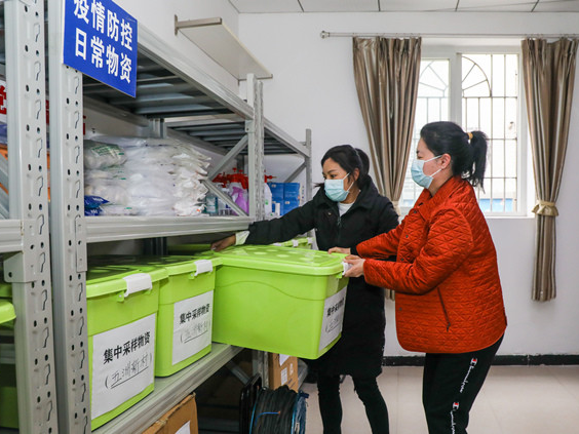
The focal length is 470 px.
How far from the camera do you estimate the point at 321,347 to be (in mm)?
1513

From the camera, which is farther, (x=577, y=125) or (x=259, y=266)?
(x=577, y=125)

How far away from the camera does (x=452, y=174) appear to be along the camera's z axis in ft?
5.55

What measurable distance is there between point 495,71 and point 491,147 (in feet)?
2.17

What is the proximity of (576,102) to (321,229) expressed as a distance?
2841 mm

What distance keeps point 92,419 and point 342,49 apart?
3491mm

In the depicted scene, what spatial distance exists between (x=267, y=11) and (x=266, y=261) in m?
2.96

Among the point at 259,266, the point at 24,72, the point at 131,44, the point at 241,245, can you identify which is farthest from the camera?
the point at 241,245

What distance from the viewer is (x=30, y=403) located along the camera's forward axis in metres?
0.79

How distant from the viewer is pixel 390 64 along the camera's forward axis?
372cm

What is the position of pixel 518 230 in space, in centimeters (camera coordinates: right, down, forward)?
(189, 11, 383)

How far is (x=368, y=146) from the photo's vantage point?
3847 mm

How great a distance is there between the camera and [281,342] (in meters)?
1.48

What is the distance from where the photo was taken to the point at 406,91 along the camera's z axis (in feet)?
12.2

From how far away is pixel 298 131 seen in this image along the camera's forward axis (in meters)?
3.87

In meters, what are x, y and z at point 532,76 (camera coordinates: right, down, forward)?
(1.95, -1.13, 3.73)

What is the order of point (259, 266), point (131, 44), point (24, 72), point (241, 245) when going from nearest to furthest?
point (24, 72) < point (131, 44) < point (259, 266) < point (241, 245)

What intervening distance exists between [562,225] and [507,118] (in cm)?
101

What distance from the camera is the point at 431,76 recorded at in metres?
4.03

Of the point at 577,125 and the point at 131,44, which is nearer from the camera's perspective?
the point at 131,44

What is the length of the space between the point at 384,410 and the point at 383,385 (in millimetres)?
1386

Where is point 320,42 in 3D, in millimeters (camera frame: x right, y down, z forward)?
(259, -1438, 3838)

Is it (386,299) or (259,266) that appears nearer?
(259,266)
